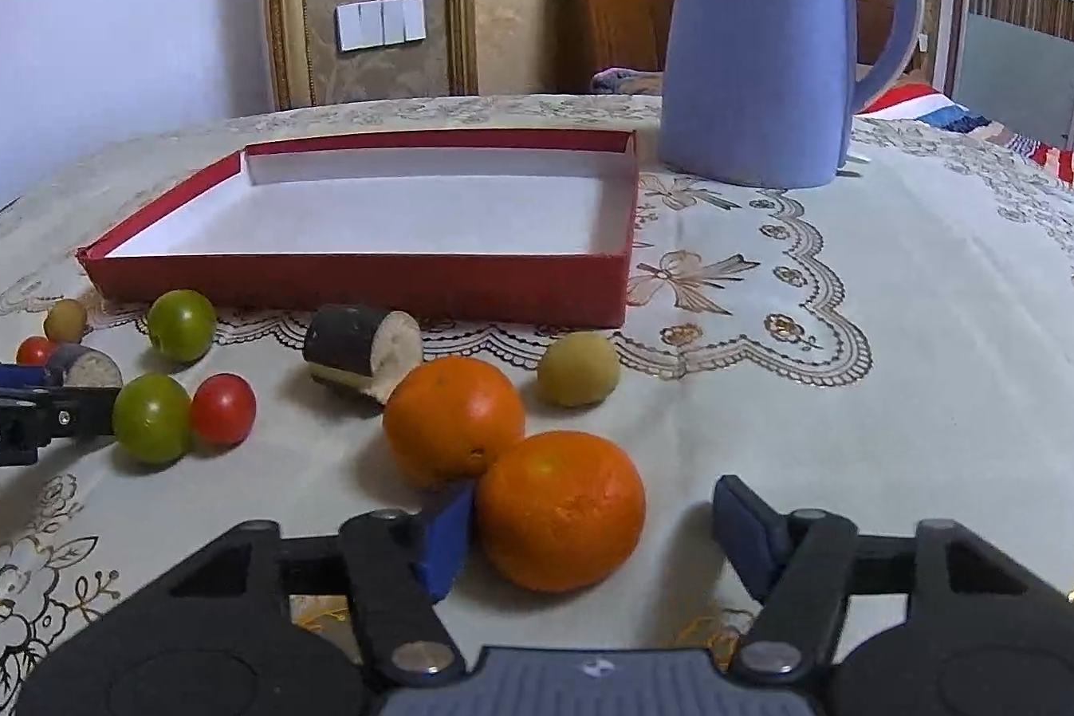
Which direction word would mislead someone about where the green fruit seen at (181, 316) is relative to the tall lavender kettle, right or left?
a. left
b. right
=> b
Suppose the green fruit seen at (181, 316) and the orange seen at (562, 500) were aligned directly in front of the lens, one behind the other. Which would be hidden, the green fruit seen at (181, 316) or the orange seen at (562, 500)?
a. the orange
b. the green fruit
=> b
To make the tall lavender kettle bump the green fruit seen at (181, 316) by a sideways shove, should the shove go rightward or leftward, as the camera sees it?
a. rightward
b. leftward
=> b
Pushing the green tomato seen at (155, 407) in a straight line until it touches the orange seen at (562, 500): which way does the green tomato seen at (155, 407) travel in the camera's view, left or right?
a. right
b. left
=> a
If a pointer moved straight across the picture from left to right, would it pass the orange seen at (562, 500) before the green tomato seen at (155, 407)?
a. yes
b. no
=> b
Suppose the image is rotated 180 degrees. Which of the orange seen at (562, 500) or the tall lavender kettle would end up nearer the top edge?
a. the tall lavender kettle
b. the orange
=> b
